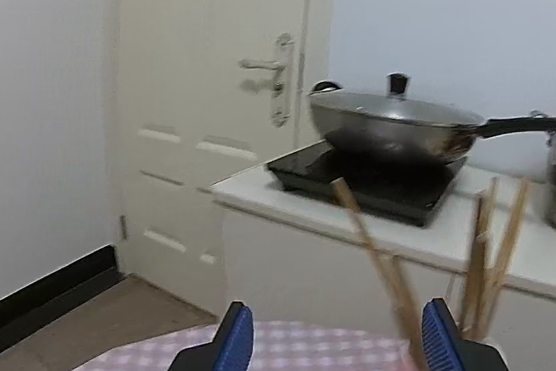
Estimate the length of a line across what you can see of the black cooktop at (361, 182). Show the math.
Physical span ≈ 27.6 cm
Edge pixels: (271, 172), (447, 193)
Apparent span = √((447 - 271)² + (193 - 172)²) = 177 px
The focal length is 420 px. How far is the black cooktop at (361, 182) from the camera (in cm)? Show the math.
Distance = focal length · physical span / apparent span = 420 · 27.6 / 177 = 65.5 cm
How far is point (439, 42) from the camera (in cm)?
90.0
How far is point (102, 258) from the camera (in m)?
1.619
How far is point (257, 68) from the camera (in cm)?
108.8
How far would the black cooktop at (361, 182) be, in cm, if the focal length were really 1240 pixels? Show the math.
Distance = focal length · physical span / apparent span = 1240 · 27.6 / 177 = 193.4 cm
